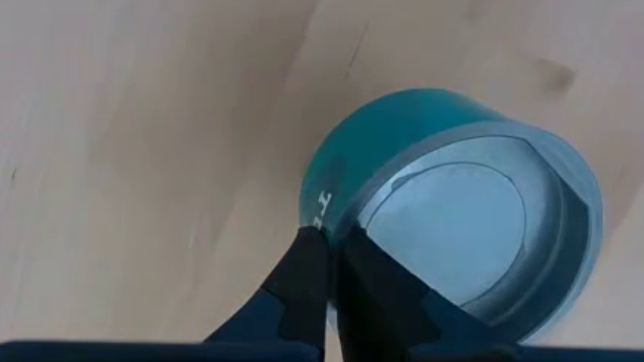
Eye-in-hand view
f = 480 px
Tell me whether the surface at (494, 256) is closer to the camera than the surface at (392, 117). Write 1 for yes and 0 for no.
0
Between the surface at (420, 223) and the surface at (598, 161), which is at greater depth?
The surface at (598, 161).
How far off is the surface at (598, 129) from whoever took this picture?
18.4cm.
What is the distance between the camera and the surface at (635, 225)?
19.7cm.
Please tell me the depth of the surface at (421, 253) as seen from the camera.
13.2cm.
